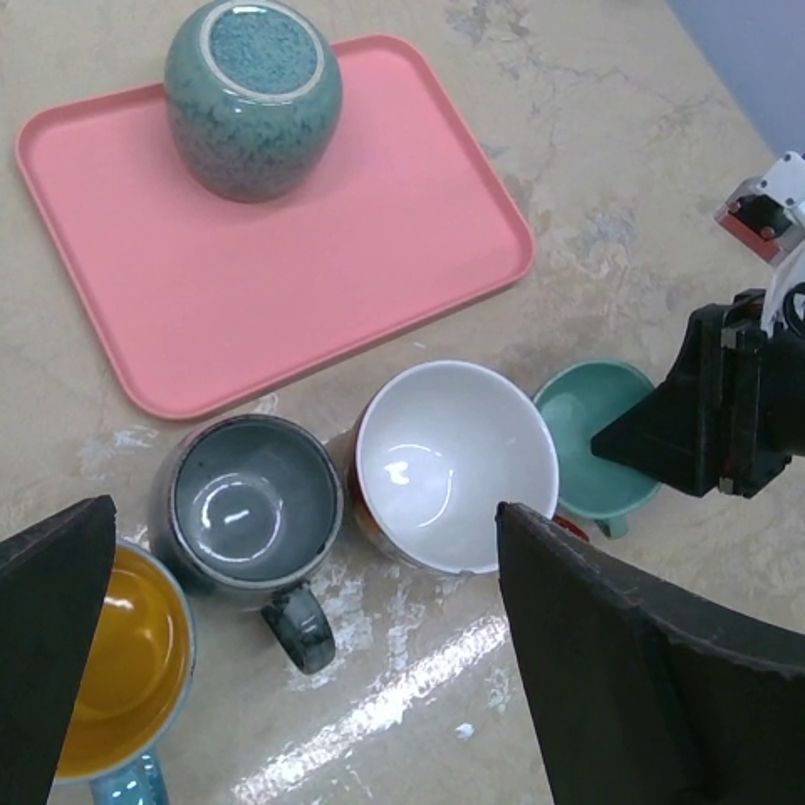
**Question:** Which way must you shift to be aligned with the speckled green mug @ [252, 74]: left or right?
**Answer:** Left.

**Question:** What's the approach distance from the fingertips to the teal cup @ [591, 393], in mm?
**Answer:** 204 millimeters.

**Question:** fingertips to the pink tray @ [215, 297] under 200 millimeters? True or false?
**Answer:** False.

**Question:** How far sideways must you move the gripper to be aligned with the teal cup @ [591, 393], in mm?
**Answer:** 171 millimeters to the right.

